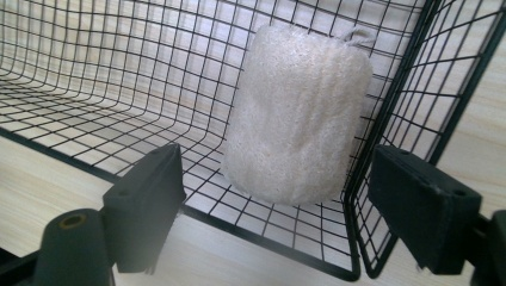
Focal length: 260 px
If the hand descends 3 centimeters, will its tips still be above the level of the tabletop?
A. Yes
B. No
A

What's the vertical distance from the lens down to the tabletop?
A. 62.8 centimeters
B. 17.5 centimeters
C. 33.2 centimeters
B

